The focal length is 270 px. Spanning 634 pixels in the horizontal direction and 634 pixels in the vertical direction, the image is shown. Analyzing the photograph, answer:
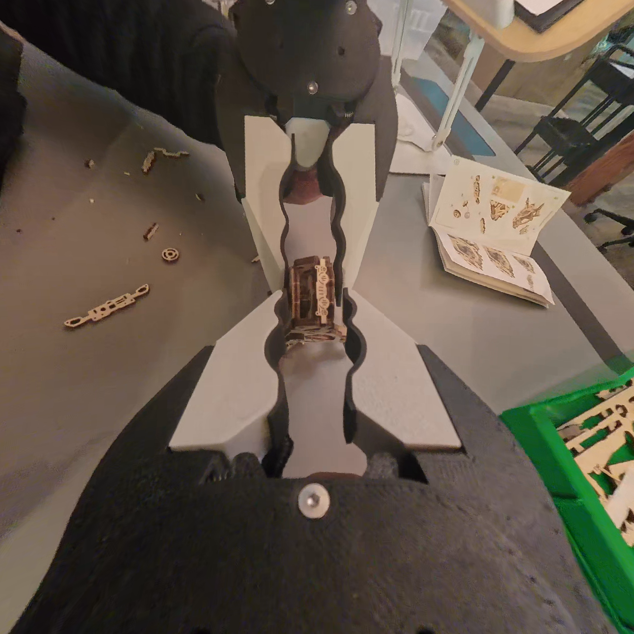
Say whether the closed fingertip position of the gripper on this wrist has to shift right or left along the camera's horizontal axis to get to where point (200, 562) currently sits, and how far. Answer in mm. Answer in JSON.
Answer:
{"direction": "left", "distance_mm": 19}

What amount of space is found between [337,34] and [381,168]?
0.066 meters

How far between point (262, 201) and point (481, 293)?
290 mm

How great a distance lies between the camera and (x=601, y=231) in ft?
6.587

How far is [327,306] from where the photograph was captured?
131 millimetres

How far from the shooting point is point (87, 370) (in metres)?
0.177

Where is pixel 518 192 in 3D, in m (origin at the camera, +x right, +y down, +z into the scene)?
(0.265, -0.164, 0.350)

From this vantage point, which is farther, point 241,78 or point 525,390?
point 525,390

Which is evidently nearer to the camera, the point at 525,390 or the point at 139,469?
the point at 139,469

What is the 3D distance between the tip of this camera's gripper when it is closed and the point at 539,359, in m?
0.293

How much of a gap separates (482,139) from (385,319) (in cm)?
62.7

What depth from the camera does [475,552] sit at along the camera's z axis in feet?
0.142

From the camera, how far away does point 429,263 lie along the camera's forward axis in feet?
1.048

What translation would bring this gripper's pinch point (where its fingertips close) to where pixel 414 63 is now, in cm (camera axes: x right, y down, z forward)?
(22.3, -56.8, 46.0)

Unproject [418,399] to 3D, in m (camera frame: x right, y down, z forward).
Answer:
(0.028, 0.023, 0.074)

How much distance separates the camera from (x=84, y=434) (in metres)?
0.162

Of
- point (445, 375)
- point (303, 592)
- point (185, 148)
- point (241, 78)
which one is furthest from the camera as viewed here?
point (185, 148)

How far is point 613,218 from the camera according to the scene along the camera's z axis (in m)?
1.885

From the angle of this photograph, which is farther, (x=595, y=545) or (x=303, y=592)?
(x=595, y=545)

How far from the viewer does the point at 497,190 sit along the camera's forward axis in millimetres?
347

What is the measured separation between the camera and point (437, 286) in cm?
30.6

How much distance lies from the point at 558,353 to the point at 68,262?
0.492 m

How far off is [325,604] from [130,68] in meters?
0.362

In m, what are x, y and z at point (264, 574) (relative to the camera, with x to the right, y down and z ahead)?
(-0.008, 0.040, 0.041)

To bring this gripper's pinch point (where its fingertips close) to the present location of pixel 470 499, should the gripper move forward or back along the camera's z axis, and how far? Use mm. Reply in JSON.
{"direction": "back", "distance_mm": 99}

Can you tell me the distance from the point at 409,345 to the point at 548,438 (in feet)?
0.600

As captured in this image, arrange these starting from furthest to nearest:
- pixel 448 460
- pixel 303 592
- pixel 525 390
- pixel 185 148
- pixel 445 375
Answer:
pixel 185 148, pixel 525 390, pixel 445 375, pixel 448 460, pixel 303 592
